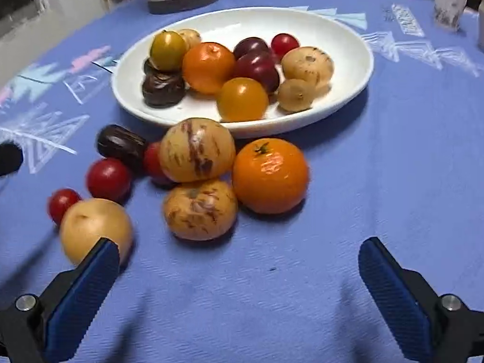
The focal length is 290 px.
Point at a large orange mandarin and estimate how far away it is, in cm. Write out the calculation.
Pixel: (270, 176)
Edges: (231, 176), (310, 176)
Apparent size = 310 - 231 = 79 px
Actual size ≈ 4.4 cm
Distance = focal length * actual size / apparent size = 290 * 4.4 / 79 = 16.2 cm
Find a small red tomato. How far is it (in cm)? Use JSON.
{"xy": [284, 42], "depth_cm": 27.9}
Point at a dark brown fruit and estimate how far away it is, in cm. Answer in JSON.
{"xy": [122, 141], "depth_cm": 19.3}
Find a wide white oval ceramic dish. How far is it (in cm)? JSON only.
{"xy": [343, 46], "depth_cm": 28.7}
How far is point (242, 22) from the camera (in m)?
0.36
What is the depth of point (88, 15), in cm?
131.2
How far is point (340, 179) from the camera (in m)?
0.19
